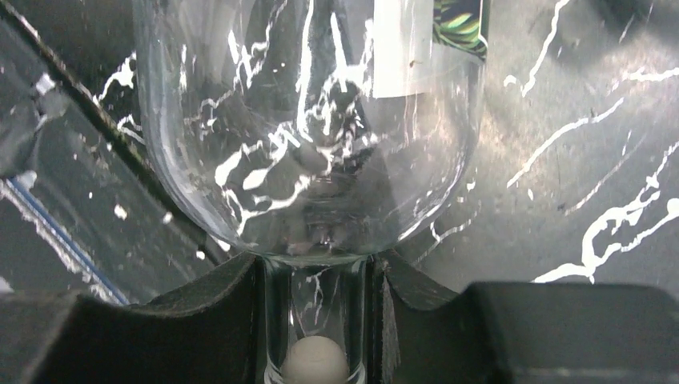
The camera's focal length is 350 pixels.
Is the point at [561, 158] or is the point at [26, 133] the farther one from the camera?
the point at [26, 133]

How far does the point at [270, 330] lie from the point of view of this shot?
10.7 centimeters

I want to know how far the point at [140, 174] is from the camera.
18.3 centimeters

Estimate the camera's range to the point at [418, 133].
7.8 centimeters

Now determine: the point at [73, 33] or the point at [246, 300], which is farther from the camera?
the point at [73, 33]

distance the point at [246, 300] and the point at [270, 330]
2.7 centimeters

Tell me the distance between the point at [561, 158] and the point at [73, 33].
23.6 centimeters

